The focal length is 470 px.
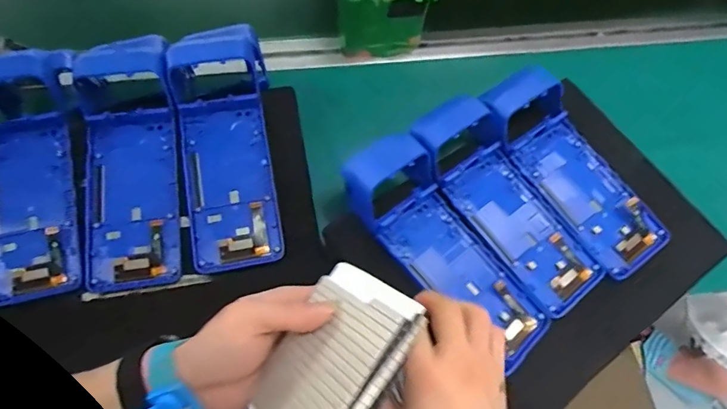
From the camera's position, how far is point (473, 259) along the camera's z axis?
44.4 centimetres

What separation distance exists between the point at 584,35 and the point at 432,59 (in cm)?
19.4

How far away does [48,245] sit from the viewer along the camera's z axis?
16.53 inches

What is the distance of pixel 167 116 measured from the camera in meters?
0.463

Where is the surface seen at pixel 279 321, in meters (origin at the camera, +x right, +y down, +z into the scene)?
(-0.055, 0.076, 0.309)

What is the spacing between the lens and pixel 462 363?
32.1 centimetres

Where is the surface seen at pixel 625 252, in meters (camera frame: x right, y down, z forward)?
(0.261, 0.048, 0.472)

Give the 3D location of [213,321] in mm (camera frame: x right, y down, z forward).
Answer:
(-101, 79, 318)

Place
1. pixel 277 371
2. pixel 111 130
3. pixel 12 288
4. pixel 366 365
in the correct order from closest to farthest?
pixel 366 365
pixel 277 371
pixel 12 288
pixel 111 130

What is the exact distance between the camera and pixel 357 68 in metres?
0.565

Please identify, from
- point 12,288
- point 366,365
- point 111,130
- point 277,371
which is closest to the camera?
point 366,365

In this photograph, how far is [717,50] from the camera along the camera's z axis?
0.633 metres

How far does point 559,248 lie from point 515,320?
9.3 centimetres

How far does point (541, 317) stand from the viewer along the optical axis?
0.435 meters

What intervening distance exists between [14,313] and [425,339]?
352 mm

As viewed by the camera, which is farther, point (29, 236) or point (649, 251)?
point (649, 251)

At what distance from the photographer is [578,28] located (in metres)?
0.590

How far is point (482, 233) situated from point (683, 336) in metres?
1.123

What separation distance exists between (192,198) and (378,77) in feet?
0.887

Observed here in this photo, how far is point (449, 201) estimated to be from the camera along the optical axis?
46.5cm

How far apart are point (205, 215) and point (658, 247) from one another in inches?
17.58

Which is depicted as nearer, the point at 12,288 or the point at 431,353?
the point at 431,353

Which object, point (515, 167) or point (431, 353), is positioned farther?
point (515, 167)
